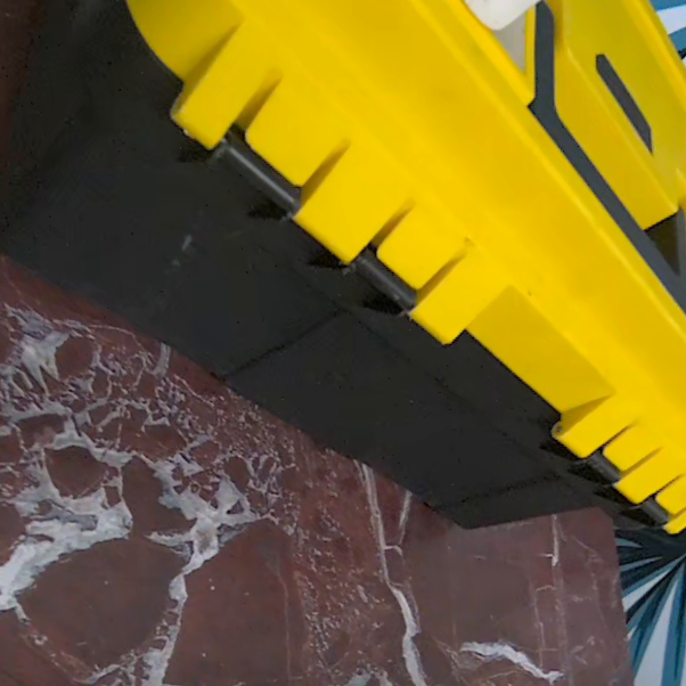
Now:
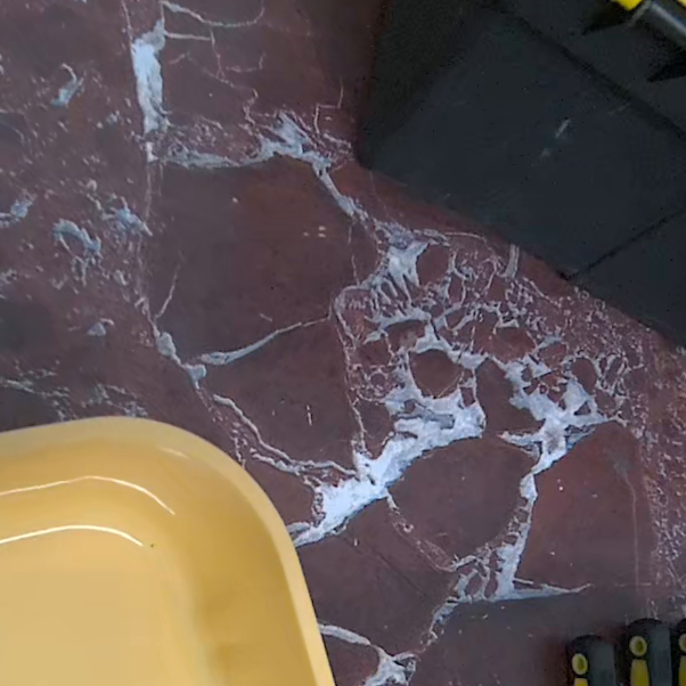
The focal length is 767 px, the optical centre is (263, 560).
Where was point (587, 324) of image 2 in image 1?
[240, 424]
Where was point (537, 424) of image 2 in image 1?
[188, 523]
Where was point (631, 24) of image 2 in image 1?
[214, 163]
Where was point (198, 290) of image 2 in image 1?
out of view
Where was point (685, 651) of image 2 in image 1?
out of view
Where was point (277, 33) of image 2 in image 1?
out of view
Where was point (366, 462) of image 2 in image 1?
out of view
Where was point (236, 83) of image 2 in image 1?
out of view
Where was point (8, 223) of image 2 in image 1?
out of view
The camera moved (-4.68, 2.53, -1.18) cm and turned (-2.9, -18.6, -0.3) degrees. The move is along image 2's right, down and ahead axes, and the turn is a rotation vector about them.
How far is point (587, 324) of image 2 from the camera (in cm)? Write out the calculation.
In image 1: (240, 424)
Lens distortion: small, but non-square pixels can throw off triangulation
Depth by eye ≈ 37.0 cm
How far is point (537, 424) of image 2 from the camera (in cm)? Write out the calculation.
In image 1: (188, 523)
Lens distortion: small, but non-square pixels can throw off triangulation
Depth by eye ≈ 34.9 cm
